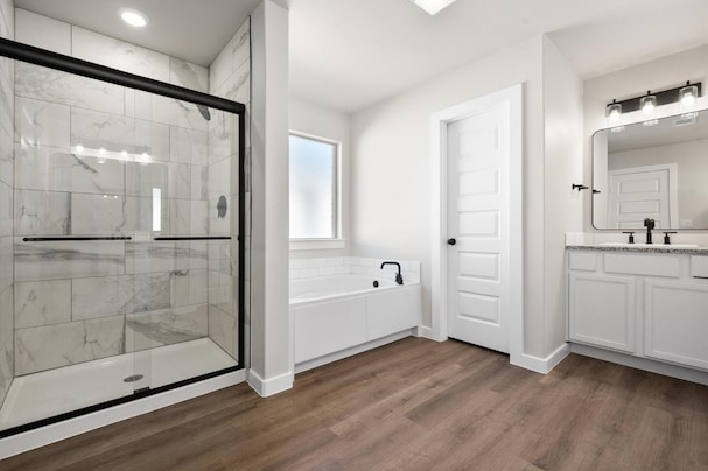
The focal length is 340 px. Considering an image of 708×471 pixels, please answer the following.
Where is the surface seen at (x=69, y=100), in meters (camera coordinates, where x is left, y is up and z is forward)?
(1.91, 0.90, 2.26)

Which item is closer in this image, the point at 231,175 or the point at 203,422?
the point at 203,422

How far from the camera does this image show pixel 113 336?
7.64 ft

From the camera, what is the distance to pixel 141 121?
222cm

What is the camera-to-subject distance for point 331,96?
369 cm

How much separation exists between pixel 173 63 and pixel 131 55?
0.31 metres

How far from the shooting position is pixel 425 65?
3.04 metres

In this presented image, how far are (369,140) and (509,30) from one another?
1.81 metres

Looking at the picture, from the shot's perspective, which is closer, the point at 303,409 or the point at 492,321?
the point at 303,409

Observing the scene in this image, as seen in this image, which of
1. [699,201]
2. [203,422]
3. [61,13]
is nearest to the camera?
[203,422]

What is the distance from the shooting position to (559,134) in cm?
279

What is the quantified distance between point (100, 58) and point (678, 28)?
4.26m

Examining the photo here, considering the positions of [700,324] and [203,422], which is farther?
[700,324]

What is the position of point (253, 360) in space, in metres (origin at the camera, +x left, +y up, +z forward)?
(0.69, -0.86, 2.31)

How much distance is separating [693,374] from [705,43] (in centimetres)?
253

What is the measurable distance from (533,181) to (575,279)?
97cm

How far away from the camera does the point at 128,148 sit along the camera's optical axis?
7.20 ft

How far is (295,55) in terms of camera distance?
288 cm

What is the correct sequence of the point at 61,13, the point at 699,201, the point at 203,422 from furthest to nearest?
the point at 699,201 > the point at 61,13 > the point at 203,422

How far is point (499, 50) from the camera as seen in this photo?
278cm

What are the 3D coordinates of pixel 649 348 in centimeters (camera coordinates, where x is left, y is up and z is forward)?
(-220, -84, 251)

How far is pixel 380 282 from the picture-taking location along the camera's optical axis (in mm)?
3690

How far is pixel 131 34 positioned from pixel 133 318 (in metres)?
2.10
